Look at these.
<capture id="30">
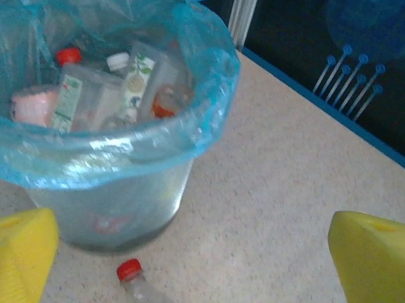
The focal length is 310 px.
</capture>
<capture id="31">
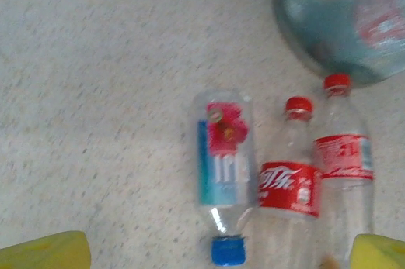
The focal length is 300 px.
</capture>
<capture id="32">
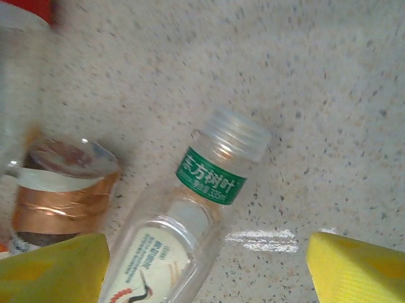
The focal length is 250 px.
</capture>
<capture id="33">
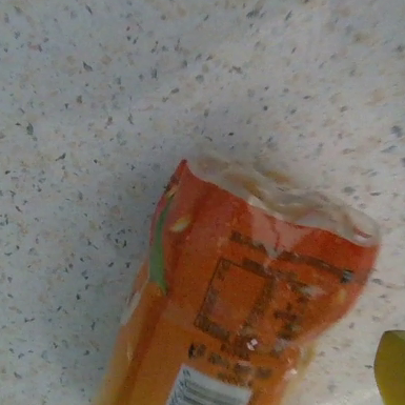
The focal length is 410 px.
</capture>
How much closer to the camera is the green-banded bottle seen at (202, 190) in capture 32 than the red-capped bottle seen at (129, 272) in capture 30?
236 millimeters.
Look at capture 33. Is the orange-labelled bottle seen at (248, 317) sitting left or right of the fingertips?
Right.
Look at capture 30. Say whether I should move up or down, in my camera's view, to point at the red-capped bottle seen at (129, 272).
Down.
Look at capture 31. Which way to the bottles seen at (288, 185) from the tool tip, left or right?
Right.
